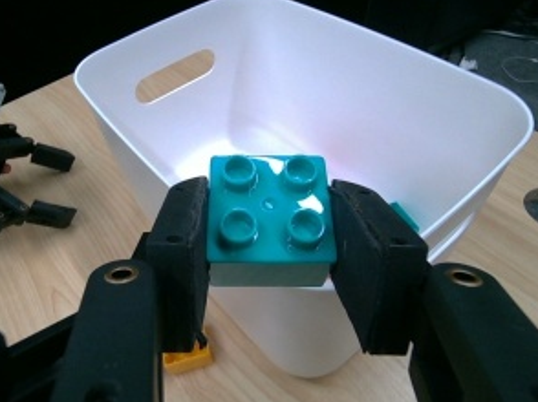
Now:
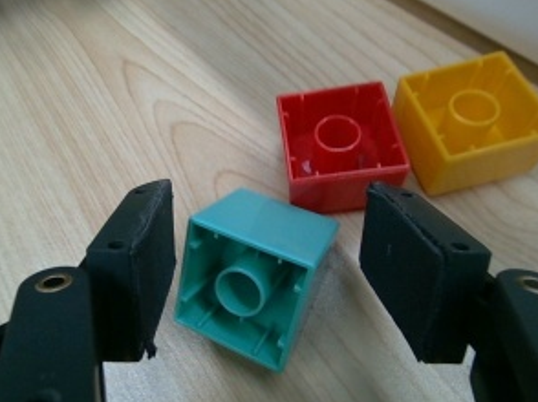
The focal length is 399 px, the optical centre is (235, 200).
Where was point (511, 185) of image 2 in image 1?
[209, 368]
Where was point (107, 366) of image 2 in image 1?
out of view
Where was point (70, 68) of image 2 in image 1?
[25, 292]
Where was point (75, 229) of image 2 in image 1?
hidden
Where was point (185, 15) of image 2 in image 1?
[88, 261]
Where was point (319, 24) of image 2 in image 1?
hidden
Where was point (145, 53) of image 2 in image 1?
[64, 285]
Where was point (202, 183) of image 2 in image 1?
hidden
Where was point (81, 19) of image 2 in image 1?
[34, 259]
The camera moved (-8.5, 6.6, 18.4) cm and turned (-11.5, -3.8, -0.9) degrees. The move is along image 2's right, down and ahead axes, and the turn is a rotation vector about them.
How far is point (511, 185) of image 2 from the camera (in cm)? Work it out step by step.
Same point in image 1: (209, 368)
Lens distortion: small
With the camera's turn undone = (209, 368) rotated by (11.5, 3.8, 0.9) degrees = (234, 280)
Shift in x = 234 - 511 = -277 px
Pixels from centre = 234 - 235 = -1 px
Depth = (focal length × move right - pixels from centre × move ahead) / shift = (399 × (-8.5) - (-1) × 18.4) / (-277) = (-3391.5 - (-18.4)) / (-277) = -3373.1 / (-277) = 12.2 cm
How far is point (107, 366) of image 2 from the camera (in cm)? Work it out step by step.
Same point in image 1: out of view, so can't triangulate
Depth by eye ≈ 11.1 cm
